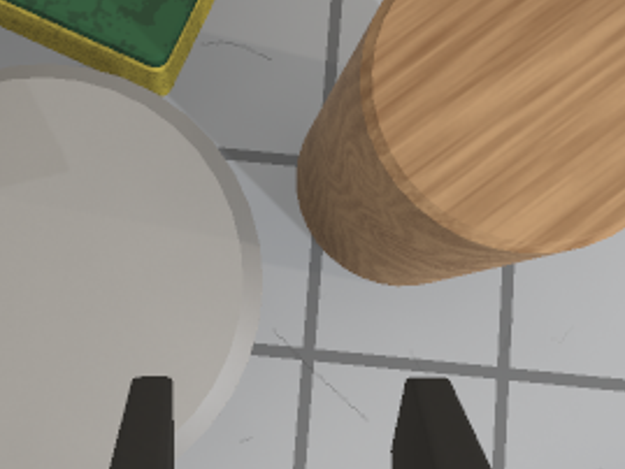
Am I right that the point at (x=512, y=87) is closer to the camera than the can at (x=36, y=282), or not? True or false?
true
What's the camera depth reading for the cylinder at (x=498, y=112)? Reply in plain English.
Measured from the camera, the cylinder at (x=498, y=112) is 5.0 inches away.
Which is closer to the camera if you compare the point at (x=540, y=421) and the point at (x=477, y=77)? Reply in plain English.
Between the point at (x=540, y=421) and the point at (x=477, y=77), the one more in the foreground is the point at (x=477, y=77).
Camera distance of the point at (x=472, y=54)? Reply in plain English.
The picture puts the point at (x=472, y=54) at a depth of 5.1 inches.
dist the cylinder at (x=498, y=112) to the can at (x=36, y=282)? Reply in plain English.
The direct distance between the cylinder at (x=498, y=112) and the can at (x=36, y=282) works out to 3.4 inches.
